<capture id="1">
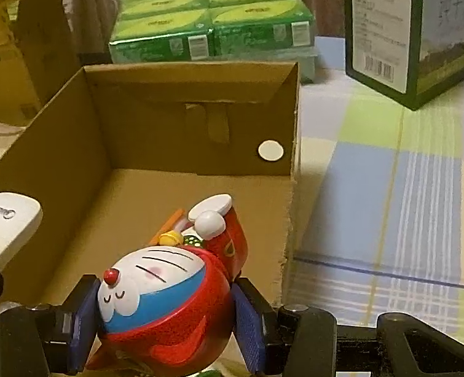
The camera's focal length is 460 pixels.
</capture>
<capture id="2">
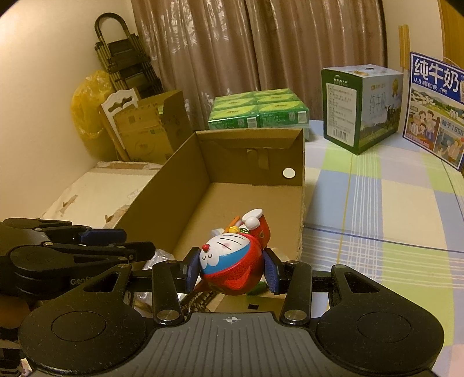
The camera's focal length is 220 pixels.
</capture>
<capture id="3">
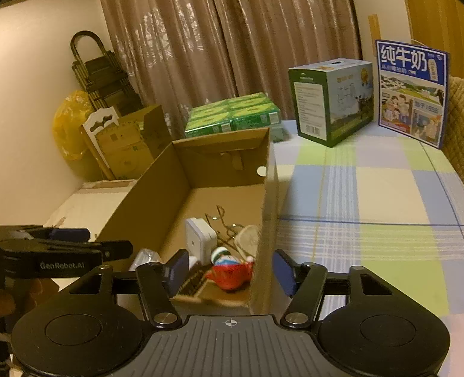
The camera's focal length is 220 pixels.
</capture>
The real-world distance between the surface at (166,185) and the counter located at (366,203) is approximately 39 cm.
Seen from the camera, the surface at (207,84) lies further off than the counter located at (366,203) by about 120 cm.
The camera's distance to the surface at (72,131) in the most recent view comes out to 118 cm.
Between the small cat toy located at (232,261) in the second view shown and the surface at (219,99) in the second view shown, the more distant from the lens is the surface at (219,99) in the second view shown.
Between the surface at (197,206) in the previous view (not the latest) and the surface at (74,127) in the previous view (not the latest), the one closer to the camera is the surface at (197,206) in the previous view (not the latest).
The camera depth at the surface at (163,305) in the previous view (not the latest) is 6 cm.
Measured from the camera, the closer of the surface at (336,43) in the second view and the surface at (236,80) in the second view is the surface at (336,43) in the second view.
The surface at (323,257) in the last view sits 31 cm from the camera.
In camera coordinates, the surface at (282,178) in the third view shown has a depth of 49 cm.
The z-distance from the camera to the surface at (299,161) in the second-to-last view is 39 cm.
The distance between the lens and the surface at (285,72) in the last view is 135 cm.
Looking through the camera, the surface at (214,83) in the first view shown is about 41 cm away.
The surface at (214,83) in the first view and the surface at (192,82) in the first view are 2 cm apart.
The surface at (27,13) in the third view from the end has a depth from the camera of 105 cm.
